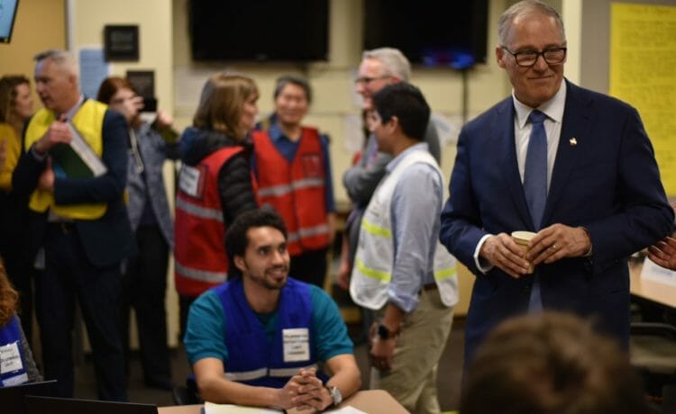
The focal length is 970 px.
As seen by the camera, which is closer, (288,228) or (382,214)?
(382,214)

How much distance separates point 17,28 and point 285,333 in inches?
121

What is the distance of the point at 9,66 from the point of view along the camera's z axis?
17.5 ft

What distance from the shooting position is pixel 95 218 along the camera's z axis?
406cm

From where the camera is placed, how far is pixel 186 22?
630 centimetres

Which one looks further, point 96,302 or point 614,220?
point 96,302

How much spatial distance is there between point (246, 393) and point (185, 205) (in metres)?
1.51

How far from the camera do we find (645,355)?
383 cm

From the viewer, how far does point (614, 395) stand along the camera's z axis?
86 centimetres

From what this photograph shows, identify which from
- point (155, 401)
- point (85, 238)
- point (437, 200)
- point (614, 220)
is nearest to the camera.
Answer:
point (614, 220)

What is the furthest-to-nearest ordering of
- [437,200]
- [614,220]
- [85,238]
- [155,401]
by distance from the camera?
[155,401] → [85,238] → [437,200] → [614,220]

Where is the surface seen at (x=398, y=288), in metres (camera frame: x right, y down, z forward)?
(0.21, 0.28, 3.28)

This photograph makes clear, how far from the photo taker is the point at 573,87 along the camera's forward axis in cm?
234

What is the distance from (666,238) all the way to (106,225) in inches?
97.5

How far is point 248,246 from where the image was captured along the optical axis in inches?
129

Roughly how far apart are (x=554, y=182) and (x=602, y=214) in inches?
5.6

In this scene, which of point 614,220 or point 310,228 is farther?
point 310,228

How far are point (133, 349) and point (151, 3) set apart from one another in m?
2.05

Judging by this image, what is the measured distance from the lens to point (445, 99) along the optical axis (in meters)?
6.77

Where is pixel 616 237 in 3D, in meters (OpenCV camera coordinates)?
(0.64, 0.07, 2.22)

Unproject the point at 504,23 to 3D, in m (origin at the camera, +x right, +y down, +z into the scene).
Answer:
(0.40, -0.44, 2.33)

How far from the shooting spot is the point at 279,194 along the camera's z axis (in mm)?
4980

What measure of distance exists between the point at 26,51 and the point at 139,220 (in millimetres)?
1236
